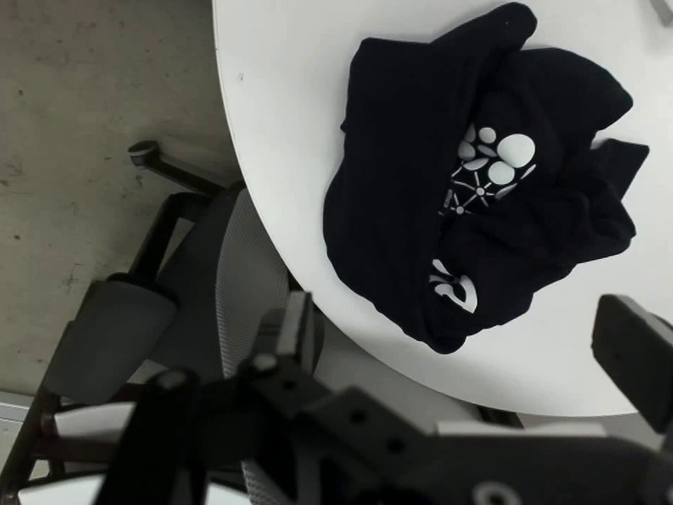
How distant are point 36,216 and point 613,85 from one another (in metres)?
1.29

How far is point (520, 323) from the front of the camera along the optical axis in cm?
55.4

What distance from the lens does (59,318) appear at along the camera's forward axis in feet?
4.70

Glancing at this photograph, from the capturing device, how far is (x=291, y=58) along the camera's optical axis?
1.285 feet

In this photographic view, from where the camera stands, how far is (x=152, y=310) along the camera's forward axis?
656 mm

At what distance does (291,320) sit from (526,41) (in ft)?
1.12

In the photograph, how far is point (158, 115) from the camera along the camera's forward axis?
1.15 m

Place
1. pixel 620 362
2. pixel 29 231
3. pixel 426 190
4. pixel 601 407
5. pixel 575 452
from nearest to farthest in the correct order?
pixel 575 452 < pixel 620 362 < pixel 426 190 < pixel 601 407 < pixel 29 231

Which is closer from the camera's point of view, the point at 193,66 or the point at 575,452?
the point at 575,452

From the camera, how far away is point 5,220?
127.1 cm

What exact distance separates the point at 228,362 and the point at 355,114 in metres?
0.25

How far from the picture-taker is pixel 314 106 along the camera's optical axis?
41.3 centimetres

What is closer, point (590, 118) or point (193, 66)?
point (590, 118)

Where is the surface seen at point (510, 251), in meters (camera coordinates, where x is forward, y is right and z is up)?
(0.378, 0.130, 0.001)

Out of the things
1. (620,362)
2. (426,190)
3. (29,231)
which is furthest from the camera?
(29,231)

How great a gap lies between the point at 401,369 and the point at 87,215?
1.00 m

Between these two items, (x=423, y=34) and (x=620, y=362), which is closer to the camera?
(x=620, y=362)

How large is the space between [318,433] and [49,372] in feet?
2.48

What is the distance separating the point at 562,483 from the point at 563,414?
63.7 centimetres

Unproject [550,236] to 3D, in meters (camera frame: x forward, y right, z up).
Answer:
(0.361, 0.153, 0.012)

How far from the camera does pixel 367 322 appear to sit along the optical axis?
54.1cm

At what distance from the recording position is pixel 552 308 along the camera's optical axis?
54.5cm

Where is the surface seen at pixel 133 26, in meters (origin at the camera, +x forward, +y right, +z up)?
(1.053, -0.407, 0.455)
